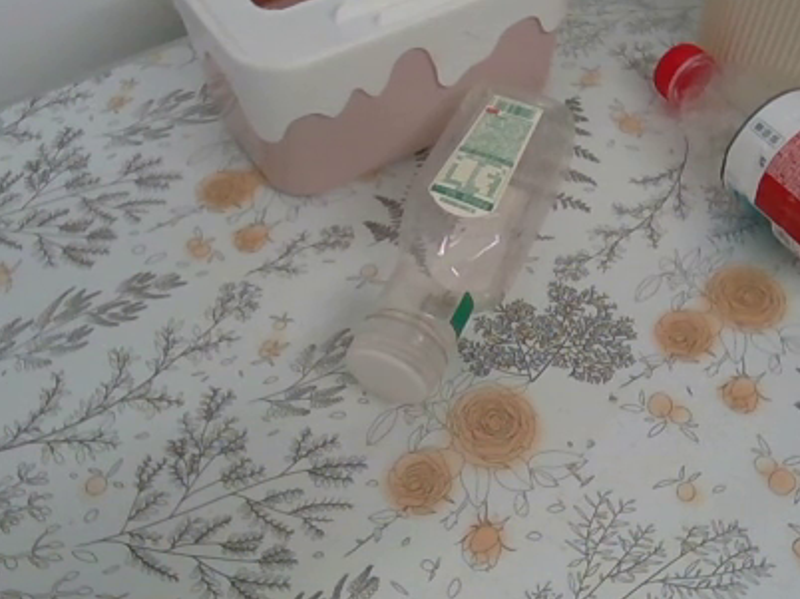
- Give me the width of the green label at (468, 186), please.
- 2.8 cm.
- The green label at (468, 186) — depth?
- 34.9 cm.
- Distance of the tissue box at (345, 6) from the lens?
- 37.0 cm.
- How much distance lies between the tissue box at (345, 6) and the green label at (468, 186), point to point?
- 10.9 cm.
